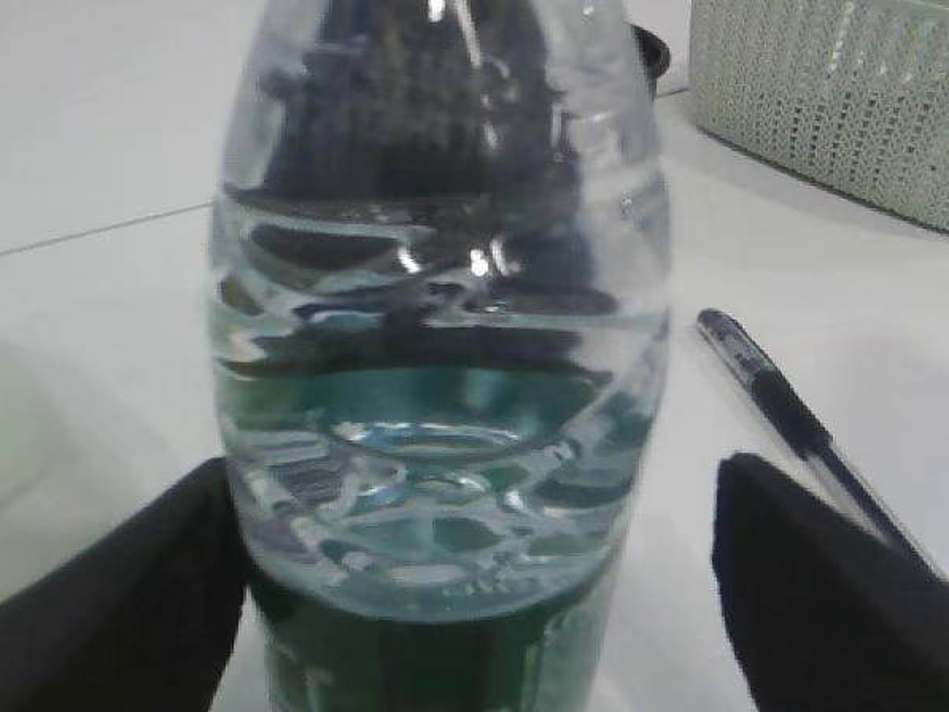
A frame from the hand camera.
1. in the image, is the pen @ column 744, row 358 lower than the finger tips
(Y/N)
N.
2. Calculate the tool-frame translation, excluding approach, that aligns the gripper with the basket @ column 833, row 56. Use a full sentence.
Aligning the claw with the basket @ column 833, row 56 in the end effector's frame takes 0.16 m to the right and 0.05 m up.
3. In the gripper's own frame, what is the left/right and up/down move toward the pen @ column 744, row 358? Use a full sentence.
Aligning the claw with the pen @ column 744, row 358 in the gripper's own frame takes 0.09 m to the right and 0.04 m down.
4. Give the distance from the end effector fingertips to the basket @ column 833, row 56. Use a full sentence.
The distance from the fingertips to the basket is 0.31 m.
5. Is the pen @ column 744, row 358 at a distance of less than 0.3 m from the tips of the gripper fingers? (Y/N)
Y
